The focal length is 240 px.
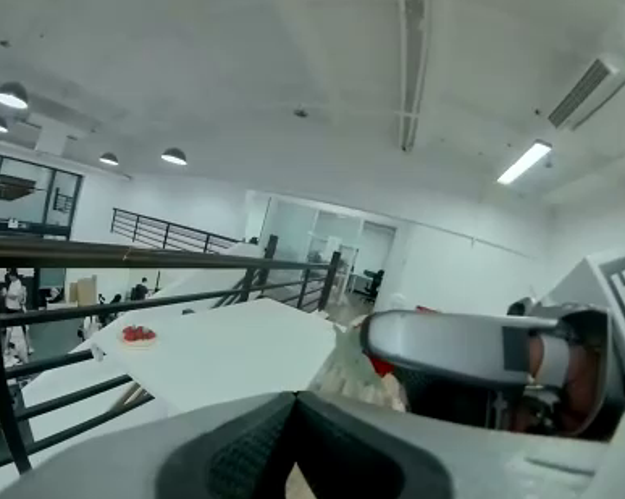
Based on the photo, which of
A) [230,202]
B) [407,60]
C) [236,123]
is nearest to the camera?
[407,60]

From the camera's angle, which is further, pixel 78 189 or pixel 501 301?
pixel 78 189

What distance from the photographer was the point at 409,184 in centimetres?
442.2

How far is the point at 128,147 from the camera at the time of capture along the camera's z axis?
6087 millimetres

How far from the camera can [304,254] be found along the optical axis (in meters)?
6.890

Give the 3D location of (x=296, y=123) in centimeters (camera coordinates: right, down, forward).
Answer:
(-31.6, -269.7, 496.3)

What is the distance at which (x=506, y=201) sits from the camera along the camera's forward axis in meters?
3.895

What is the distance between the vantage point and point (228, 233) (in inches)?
235.74

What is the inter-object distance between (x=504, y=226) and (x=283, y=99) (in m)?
4.646

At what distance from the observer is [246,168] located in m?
5.410

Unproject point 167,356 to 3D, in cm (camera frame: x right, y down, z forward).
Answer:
(-43.3, 31.3, 61.1)

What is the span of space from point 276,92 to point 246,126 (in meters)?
1.684

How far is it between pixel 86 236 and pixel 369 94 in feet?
28.504

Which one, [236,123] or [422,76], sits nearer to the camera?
[422,76]

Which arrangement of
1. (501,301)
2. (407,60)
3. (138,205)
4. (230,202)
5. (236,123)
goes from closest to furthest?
(407,60) < (501,301) < (236,123) < (230,202) < (138,205)

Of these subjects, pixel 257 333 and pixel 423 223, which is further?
pixel 423 223

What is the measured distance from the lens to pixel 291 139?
512.0 cm

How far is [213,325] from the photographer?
0.960 meters

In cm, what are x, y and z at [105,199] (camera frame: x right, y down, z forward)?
(-674.6, -182.7, 648.7)

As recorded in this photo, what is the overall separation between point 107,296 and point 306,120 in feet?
27.516

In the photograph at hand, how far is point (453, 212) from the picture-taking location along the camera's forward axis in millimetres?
4166

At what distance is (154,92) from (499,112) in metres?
5.987

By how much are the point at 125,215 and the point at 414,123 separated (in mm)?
8428
